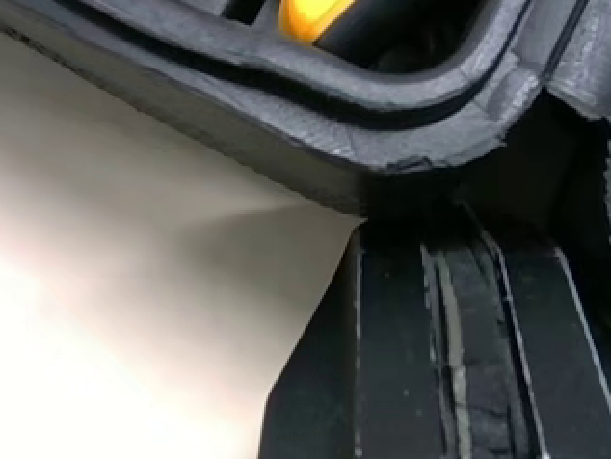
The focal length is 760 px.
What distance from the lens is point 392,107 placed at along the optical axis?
0.066 m

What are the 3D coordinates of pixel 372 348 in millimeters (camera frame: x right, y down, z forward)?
(6, 10, 61)

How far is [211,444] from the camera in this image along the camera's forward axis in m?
0.095

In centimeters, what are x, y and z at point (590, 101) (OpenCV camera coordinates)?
(2.7, -1.2, 6.8)

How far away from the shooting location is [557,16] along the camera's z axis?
0.228 feet

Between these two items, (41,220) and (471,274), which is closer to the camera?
(471,274)

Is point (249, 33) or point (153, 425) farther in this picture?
point (153, 425)

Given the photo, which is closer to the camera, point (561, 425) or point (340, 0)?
point (561, 425)

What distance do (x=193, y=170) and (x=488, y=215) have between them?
0.151ft

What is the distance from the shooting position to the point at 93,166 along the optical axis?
106 mm

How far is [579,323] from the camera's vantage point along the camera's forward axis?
0.062 m

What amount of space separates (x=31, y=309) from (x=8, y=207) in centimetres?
1.4

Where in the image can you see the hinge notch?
(477, 182)

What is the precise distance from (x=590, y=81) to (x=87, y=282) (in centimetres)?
6.7

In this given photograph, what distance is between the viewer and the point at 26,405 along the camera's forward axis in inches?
3.80

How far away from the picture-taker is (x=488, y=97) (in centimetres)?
6.8

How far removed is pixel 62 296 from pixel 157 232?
0.047 feet

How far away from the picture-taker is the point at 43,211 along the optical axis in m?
0.104
